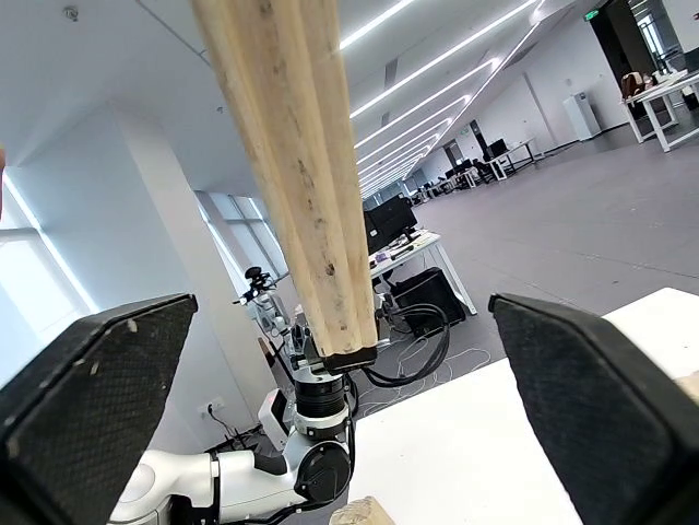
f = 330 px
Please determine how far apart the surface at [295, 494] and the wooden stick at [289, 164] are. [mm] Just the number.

360

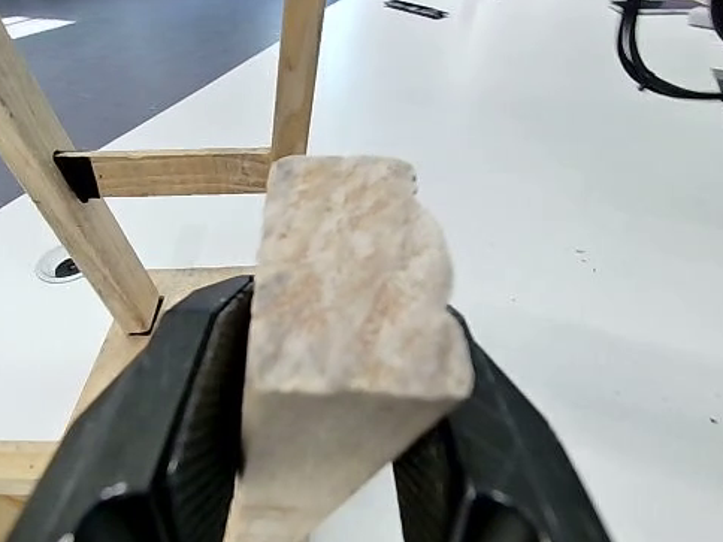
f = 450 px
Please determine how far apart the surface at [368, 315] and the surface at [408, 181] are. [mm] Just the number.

28

